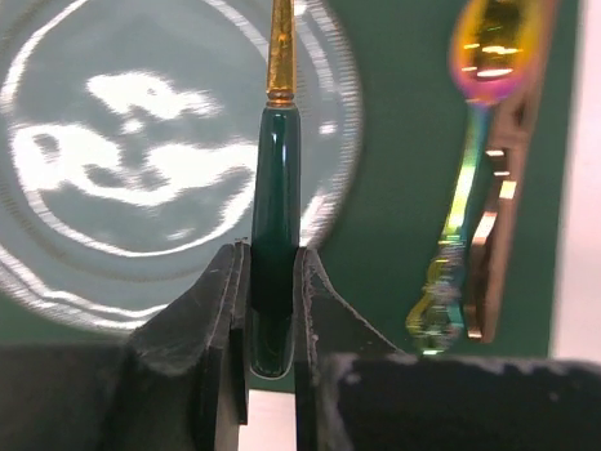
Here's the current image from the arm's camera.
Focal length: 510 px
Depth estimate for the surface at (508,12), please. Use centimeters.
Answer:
About 24.1 centimeters.
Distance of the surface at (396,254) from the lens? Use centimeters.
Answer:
About 27.6 centimeters.
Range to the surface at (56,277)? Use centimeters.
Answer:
About 25.8 centimeters.
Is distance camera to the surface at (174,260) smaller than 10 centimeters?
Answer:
No.
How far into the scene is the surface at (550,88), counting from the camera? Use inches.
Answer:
About 10.8 inches.
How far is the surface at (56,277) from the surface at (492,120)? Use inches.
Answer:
About 9.6 inches.
